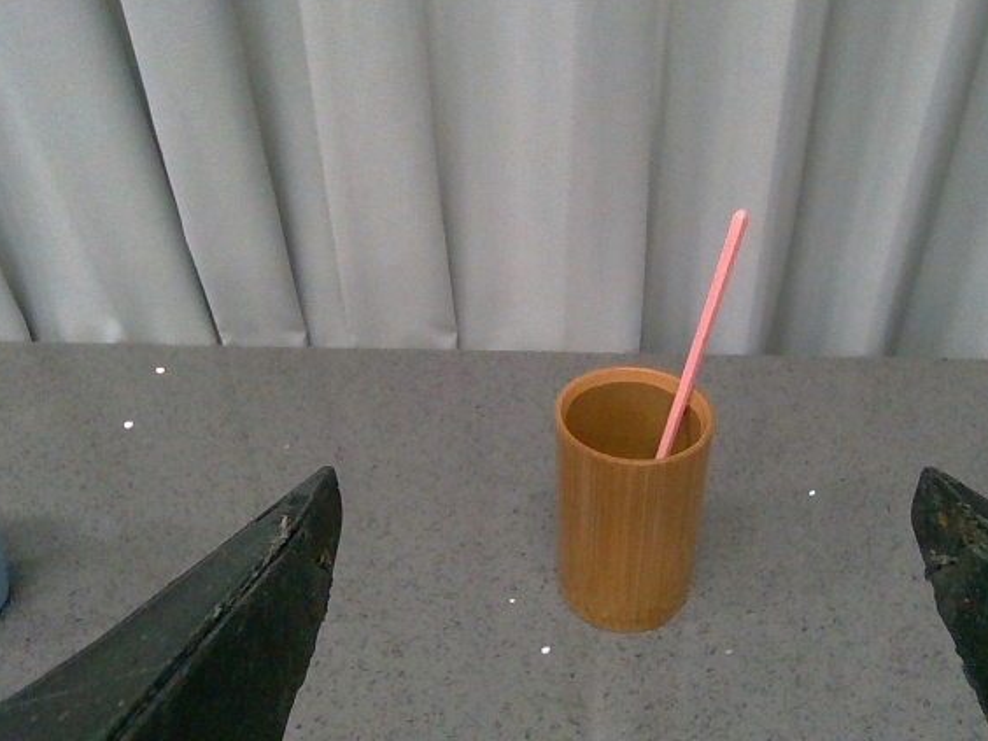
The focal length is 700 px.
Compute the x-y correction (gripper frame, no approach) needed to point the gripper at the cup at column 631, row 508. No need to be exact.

3 centimeters to the right, then 18 centimeters down

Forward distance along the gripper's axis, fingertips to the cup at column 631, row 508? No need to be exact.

About 18 centimeters

